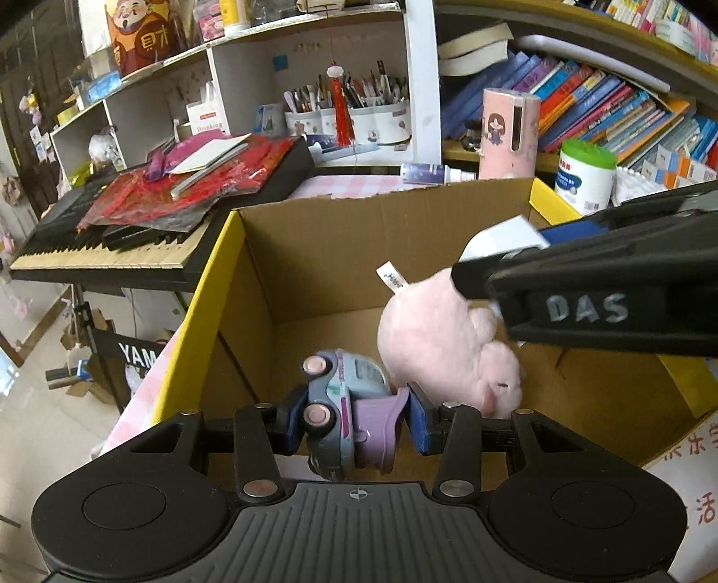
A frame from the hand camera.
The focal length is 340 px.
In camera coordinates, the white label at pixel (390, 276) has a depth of 20.6 centimetres.
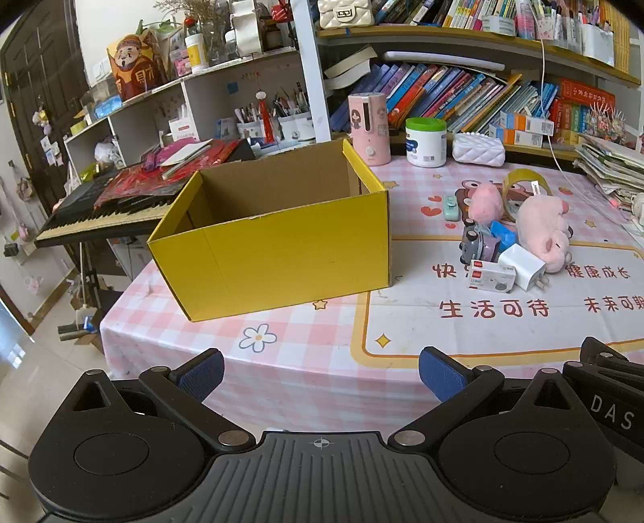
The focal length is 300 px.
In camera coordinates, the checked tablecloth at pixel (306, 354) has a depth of 27.9 centimetres.
